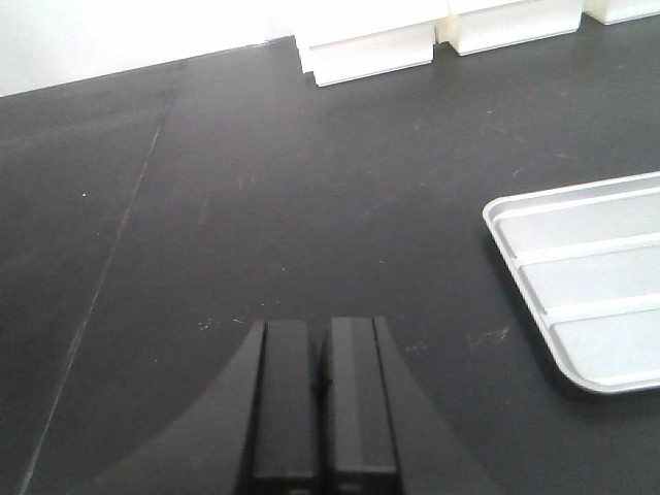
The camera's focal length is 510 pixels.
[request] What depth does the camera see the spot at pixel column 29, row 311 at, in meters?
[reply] Approximately 0.355 m.
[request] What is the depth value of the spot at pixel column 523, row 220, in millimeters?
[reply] Approximately 328 mm.
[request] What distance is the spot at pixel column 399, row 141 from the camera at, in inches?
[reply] Approximately 17.4 in.
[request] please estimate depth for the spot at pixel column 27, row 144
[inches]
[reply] Approximately 23.7 in.
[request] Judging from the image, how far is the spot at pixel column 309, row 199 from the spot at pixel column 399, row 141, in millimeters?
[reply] Approximately 103 mm.
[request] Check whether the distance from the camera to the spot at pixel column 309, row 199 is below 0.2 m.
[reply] No.
